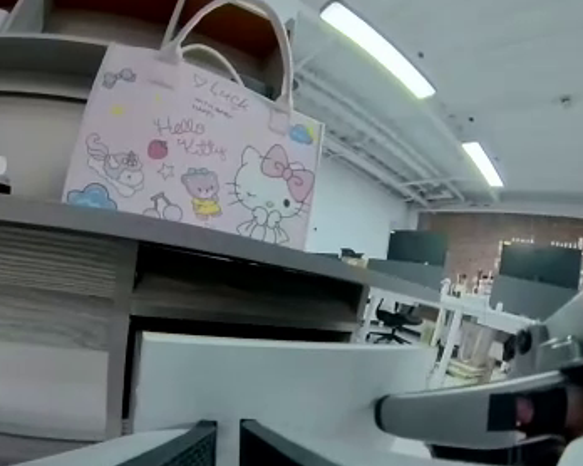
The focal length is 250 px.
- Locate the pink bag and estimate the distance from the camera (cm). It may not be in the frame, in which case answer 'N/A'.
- (x=195, y=150), 32.2 cm
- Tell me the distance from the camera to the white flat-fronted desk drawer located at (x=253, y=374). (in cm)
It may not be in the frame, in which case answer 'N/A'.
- 10.2 cm
